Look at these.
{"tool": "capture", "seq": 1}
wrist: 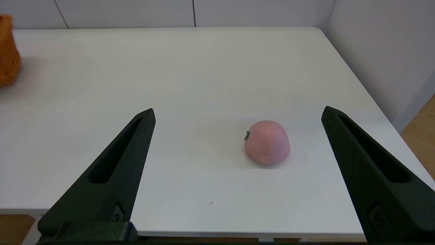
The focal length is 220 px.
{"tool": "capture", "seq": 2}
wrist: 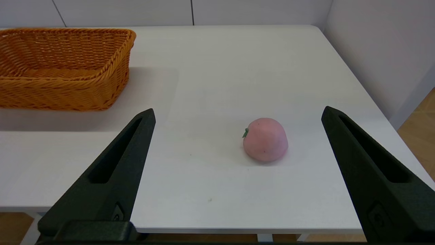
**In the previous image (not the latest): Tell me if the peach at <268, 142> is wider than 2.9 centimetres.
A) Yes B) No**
A)

